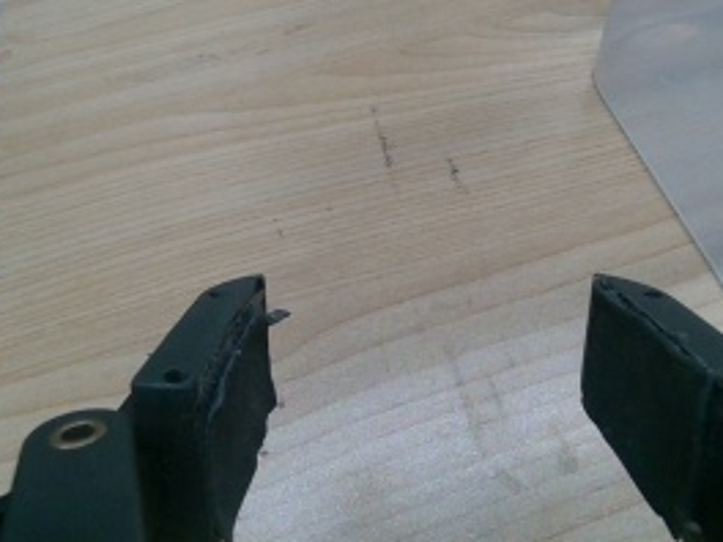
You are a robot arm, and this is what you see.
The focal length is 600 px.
Operator: Tell me how far into the scene the point at (532, 280) sits, measured from the camera.
A: 18 centimetres B: 10 centimetres C: 34 centimetres D: 64 centimetres
Robot: A
Operator: Does the point at (56, 307) or the point at (45, 532) sit farther from the camera?
A: the point at (56, 307) B: the point at (45, 532)
Robot: A
Operator: Estimate the depth separation of the point at (64, 395) relative to the point at (557, 521).
A: 6 centimetres B: 3 centimetres
Robot: B
